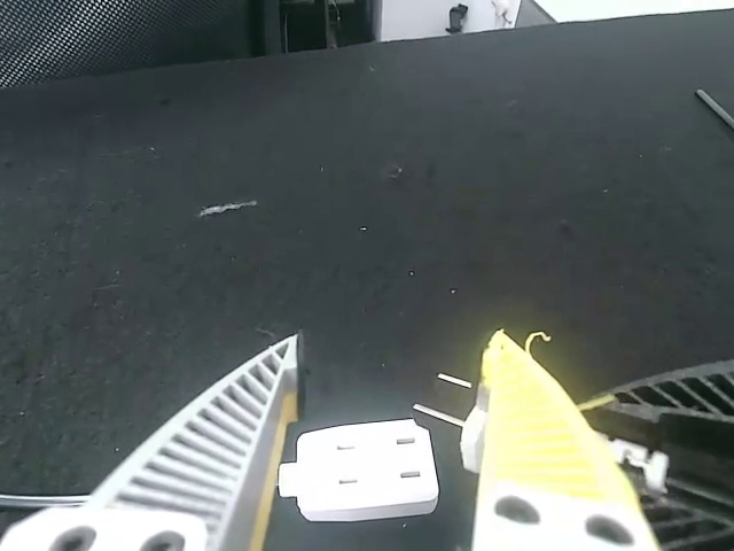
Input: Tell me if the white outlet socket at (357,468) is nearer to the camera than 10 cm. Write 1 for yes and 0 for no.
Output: 0
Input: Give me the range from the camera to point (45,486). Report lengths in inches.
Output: Maybe 8.0 in.
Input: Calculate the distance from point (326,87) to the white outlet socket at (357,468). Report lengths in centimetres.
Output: That's roughly 31.3 cm.
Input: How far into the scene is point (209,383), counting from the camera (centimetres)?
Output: Looks like 23.4 cm.
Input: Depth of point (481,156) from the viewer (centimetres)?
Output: Around 34.9 cm.
